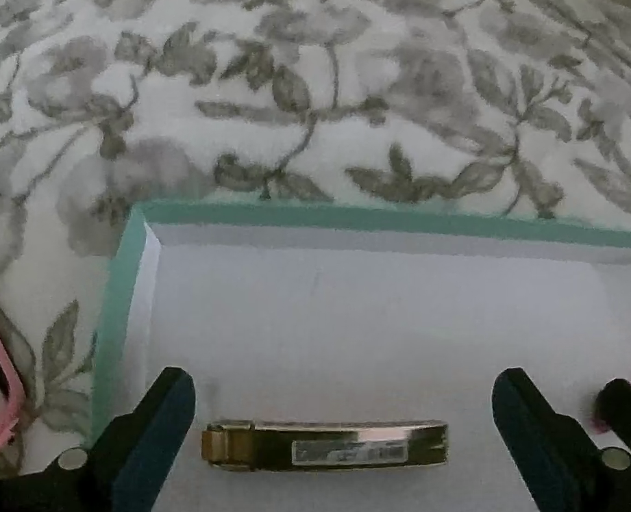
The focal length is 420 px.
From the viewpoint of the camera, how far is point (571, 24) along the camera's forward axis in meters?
0.27

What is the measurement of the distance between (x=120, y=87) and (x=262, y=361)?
16.7cm

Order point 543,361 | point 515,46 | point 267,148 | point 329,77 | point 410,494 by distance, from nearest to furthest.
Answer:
point 410,494, point 543,361, point 267,148, point 329,77, point 515,46

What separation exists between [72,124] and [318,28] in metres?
0.15

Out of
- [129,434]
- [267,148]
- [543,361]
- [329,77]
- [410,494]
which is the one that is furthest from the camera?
[329,77]

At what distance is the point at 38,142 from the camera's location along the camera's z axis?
0.17m

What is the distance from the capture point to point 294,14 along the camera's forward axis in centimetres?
23.5

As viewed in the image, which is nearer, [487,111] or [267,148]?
[267,148]

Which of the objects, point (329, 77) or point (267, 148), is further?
point (329, 77)

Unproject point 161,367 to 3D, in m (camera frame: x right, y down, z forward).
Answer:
(-0.060, 0.042, 0.151)

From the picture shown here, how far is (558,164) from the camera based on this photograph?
207mm

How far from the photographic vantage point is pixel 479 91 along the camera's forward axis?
21.8 centimetres

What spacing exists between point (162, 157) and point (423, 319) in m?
0.13

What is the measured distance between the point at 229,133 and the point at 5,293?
13.1cm

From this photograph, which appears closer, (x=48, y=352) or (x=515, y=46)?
(x=48, y=352)

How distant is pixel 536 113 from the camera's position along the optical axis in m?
0.22

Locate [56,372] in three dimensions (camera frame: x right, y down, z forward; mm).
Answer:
(-109, 48, 148)

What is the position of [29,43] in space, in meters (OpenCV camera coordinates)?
(-0.208, -0.151, 0.222)

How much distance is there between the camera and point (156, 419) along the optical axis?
0.08 m

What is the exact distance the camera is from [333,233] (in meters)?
0.17

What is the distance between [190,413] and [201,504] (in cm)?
6.0

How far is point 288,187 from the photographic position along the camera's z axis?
18.6cm

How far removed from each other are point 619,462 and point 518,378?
0.04 meters
